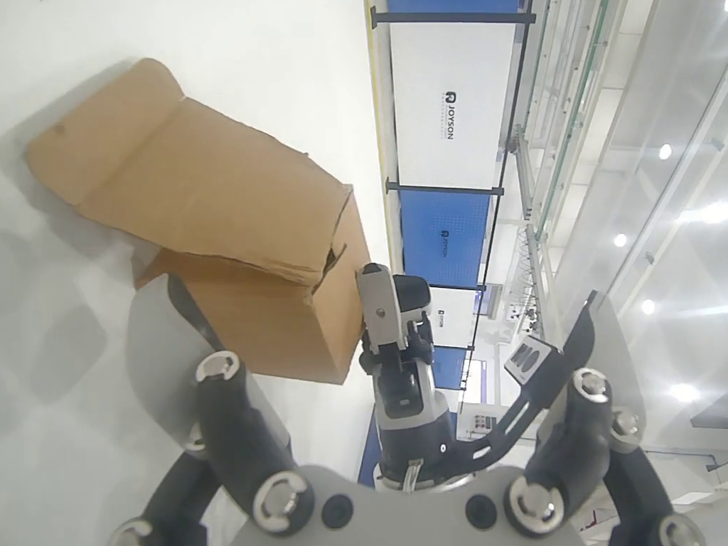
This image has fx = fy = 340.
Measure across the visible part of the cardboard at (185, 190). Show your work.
Physical size ≈ 15.5 cm
Edge pixels: (76, 108), (362, 325)
Size in pixels = √((362 - 76)² + (325 - 108)²) = 359 px
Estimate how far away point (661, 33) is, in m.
4.240
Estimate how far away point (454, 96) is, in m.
2.803
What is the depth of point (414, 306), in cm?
30.7
